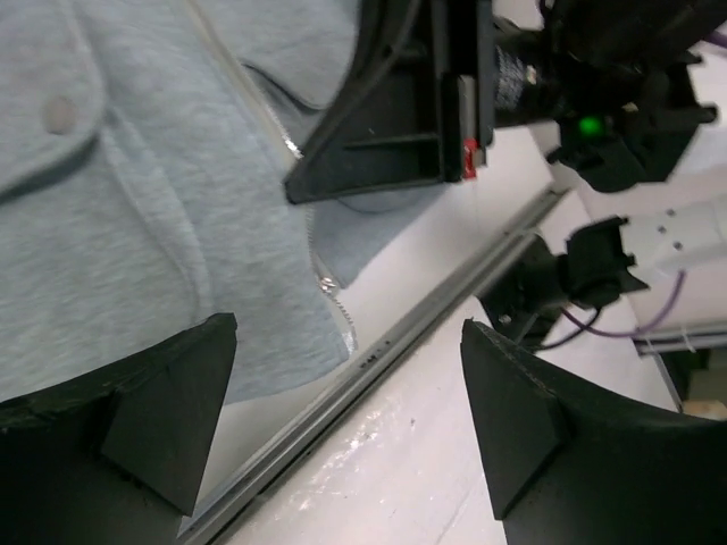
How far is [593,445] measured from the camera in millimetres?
63

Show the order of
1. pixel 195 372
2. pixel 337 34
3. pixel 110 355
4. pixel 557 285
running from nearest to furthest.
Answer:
pixel 195 372 → pixel 110 355 → pixel 337 34 → pixel 557 285

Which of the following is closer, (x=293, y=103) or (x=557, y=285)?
(x=293, y=103)

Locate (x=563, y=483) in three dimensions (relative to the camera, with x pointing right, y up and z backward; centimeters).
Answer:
(3.2, -3.3, -7.2)

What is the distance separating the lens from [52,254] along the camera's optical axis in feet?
0.833

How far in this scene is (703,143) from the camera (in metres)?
0.274

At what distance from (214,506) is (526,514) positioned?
25.7cm

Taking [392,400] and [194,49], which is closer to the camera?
[194,49]

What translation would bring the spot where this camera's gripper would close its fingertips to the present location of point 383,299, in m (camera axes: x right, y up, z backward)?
(0.025, -0.004, -0.275)

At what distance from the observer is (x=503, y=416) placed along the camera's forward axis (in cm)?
10.1

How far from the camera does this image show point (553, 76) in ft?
0.808

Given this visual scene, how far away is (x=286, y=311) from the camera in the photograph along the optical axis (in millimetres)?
219

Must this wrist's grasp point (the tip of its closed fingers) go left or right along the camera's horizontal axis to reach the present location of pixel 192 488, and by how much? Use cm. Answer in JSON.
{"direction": "left", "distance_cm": 3.8}

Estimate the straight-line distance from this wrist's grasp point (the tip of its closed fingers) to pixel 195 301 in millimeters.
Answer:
102

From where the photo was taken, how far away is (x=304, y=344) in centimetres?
22.4

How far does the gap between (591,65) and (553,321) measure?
428 mm

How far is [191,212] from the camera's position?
20.7 cm

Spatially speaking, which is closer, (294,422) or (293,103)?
(294,422)

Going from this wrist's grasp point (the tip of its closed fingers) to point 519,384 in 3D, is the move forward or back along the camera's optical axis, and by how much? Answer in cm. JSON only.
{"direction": "back", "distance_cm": 5.8}

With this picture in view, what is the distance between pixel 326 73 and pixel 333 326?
30.9cm

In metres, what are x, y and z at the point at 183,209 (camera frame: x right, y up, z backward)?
(-0.084, 0.031, -0.207)

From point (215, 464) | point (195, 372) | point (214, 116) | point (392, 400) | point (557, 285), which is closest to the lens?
point (195, 372)

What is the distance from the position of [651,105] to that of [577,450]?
26.9 cm

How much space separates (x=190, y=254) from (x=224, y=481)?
169 mm

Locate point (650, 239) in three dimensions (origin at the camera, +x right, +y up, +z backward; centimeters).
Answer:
(28.3, 3.8, -43.7)

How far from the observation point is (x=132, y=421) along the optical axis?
85 mm

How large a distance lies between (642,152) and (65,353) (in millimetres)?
362
